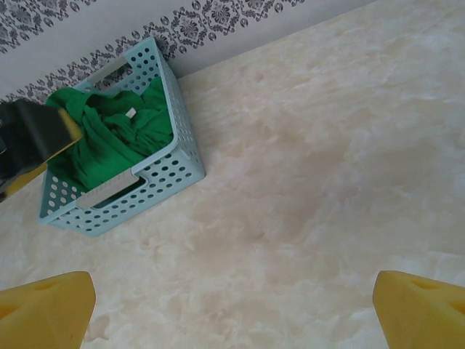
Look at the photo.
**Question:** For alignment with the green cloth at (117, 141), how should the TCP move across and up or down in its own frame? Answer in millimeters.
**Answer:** 146 millimeters left; 44 millimeters down.

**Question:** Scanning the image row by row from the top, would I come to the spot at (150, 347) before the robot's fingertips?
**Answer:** No.

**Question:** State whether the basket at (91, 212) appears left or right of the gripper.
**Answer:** Left.

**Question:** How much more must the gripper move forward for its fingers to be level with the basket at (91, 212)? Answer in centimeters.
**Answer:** Approximately 23.4 centimeters.

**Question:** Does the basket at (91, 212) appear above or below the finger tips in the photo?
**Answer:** Above.

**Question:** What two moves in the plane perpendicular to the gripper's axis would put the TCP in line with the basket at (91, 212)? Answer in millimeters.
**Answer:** 177 millimeters left; 122 millimeters down.

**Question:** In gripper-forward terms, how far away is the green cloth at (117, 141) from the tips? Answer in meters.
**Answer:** Approximately 0.279 meters.

